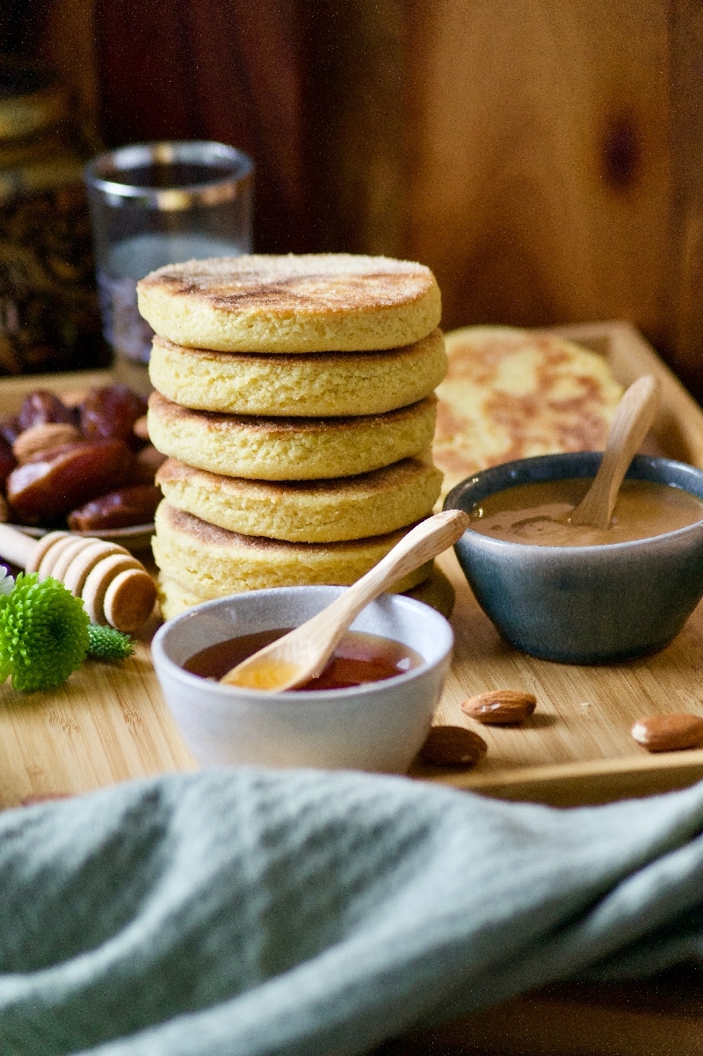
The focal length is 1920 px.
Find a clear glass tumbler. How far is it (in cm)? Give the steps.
Location: (161, 225)
Edge pixels: (116, 371), (203, 141)
Span in pixels = sqrt((203 - 116)^2 + (371 - 141)^2) = 246 px
True span: about 10.8 cm
Distance from the camera = focal length * true span / span in pixels = 1920 * 10.8 / 246 = 84.3 cm
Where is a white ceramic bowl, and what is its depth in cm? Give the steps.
Location: (304, 715)
Edge pixels: (161, 683), (439, 691)
Span in pixels = sqrt((439 - 161)^2 + (691 - 683)^2) = 278 px
True span: about 7.4 cm
Distance from the camera = focal length * true span / span in pixels = 1920 * 7.4 / 278 = 51.1 cm
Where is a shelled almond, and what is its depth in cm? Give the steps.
Location: (500, 706)
Edge pixels: (461, 709), (536, 704)
Span in pixels = sqrt((536 - 461)^2 + (709 - 704)^2) = 75 px
True span: about 2.2 cm
Distance from the camera = focal length * true span / span in pixels = 1920 * 2.2 / 75 = 56.3 cm
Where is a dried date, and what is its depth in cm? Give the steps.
Location: (67, 479)
Edge pixels: (10, 502), (131, 451)
Span in pixels = sqrt((131 - 10)^2 + (502 - 451)^2) = 131 px
True span: about 4.7 cm
Distance from the camera = focal length * true span / span in pixels = 1920 * 4.7 / 131 = 68.9 cm
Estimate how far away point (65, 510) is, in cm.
68.5
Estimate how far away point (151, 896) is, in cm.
46.9
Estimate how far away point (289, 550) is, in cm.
58.4
